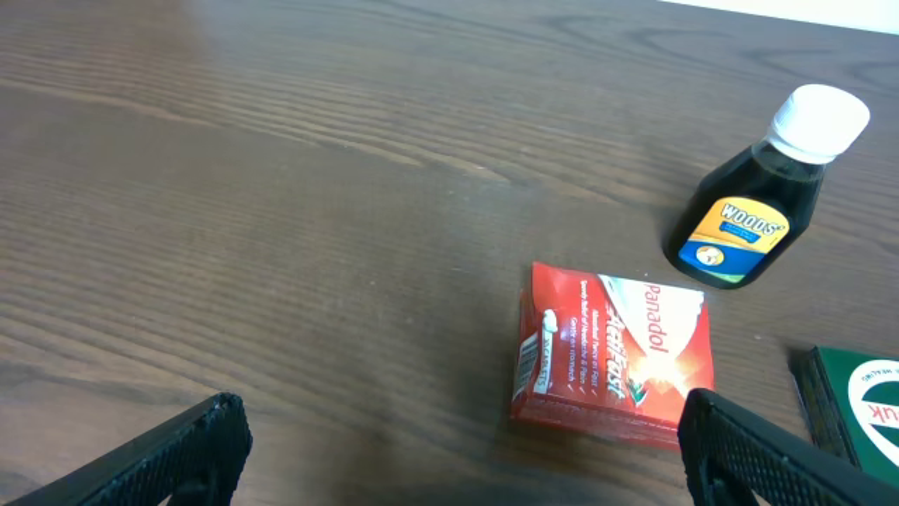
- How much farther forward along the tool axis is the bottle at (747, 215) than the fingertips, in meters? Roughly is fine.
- The approach-axis offset between the TCP and the bottle at (747, 215) is 0.14 m.
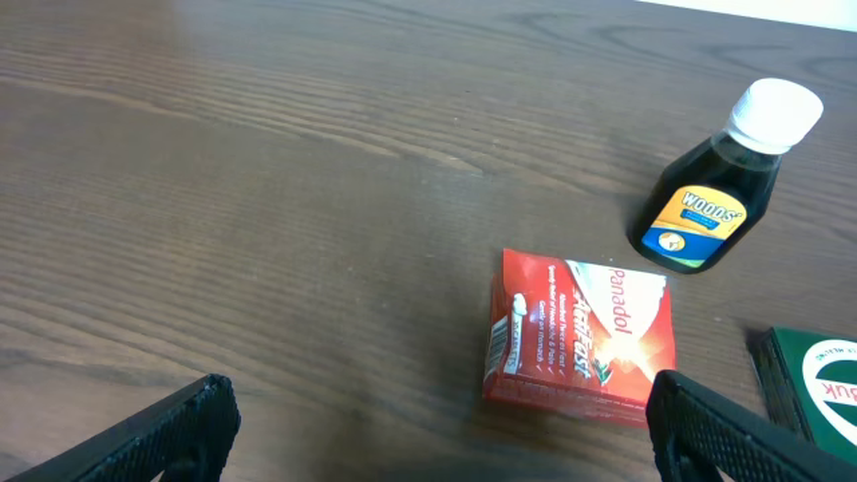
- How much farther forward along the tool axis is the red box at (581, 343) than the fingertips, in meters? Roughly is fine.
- The approach-axis offset between the TCP and the red box at (581, 343) is 0.08 m.
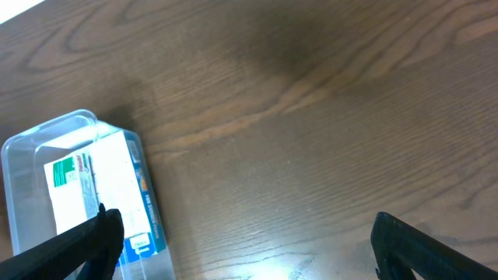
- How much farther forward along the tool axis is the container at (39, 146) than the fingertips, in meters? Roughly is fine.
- The approach-axis offset between the TCP and the container at (39, 146) is 0.21 m.
